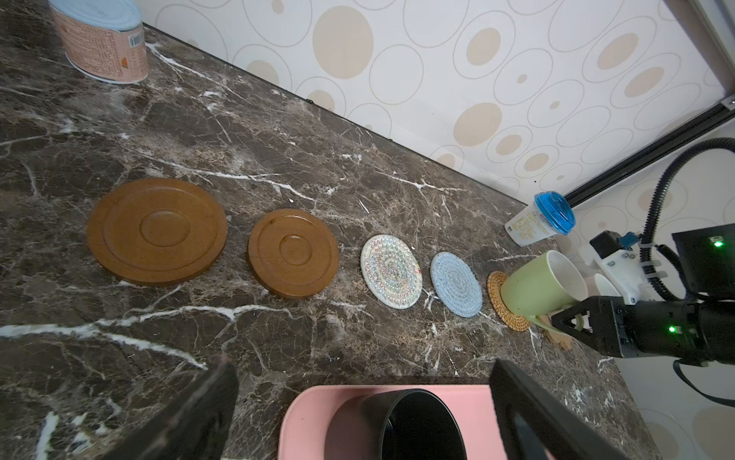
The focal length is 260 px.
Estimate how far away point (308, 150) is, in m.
0.42
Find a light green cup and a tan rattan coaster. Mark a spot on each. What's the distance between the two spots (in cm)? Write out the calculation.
Light green cup: at (533, 286), depth: about 41.5 cm
Tan rattan coaster: at (501, 309), depth: about 45.4 cm
Gap in the image plane: about 5.5 cm
Depth gap = 45.4 - 41.5 = 3.9 cm
Total distance = sqrt(gap in the image plane^2 + depth gap^2) = sqrt(5.5^2 + 3.9^2) = 6.7 cm
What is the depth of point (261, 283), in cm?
27.8
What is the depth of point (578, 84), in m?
0.52
